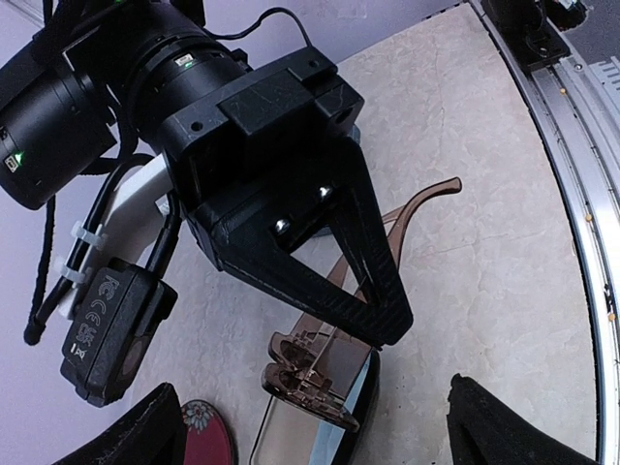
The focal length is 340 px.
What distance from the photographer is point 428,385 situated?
254 millimetres

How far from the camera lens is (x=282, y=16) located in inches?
23.11

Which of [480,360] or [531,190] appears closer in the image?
[480,360]

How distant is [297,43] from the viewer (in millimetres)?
639

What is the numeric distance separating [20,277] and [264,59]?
0.666 m

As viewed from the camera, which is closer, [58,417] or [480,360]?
[480,360]

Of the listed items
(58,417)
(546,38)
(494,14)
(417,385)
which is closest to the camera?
(417,385)

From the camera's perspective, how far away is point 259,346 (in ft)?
1.308

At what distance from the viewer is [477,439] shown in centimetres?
7.5

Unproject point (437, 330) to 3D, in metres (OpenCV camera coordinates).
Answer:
(0.108, 0.083, 0.272)

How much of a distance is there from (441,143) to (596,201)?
0.605 ft

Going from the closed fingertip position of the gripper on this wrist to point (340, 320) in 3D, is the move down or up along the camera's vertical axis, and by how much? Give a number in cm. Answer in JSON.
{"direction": "up", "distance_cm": 1.8}

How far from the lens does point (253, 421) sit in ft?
1.147

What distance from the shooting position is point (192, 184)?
106mm

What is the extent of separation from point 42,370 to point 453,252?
0.677m

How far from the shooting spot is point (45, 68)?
118 mm

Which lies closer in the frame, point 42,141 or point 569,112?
point 42,141

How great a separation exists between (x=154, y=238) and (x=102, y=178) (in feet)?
2.167

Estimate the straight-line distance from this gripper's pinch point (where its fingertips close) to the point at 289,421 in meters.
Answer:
0.271

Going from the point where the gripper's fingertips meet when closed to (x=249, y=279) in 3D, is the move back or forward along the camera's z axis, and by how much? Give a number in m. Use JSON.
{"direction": "forward", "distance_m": 0.028}

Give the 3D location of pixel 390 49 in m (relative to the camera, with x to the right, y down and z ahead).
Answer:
(0.134, -0.308, 0.509)

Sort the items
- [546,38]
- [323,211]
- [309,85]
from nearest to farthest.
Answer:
[309,85], [323,211], [546,38]

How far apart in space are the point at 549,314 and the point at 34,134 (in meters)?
0.345

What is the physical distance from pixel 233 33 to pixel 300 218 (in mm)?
669

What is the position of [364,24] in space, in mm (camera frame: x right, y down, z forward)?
(106, -415, 590)

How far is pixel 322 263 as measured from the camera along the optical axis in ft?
1.291

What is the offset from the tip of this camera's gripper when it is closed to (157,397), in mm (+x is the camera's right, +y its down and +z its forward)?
(-44, -5, -13)
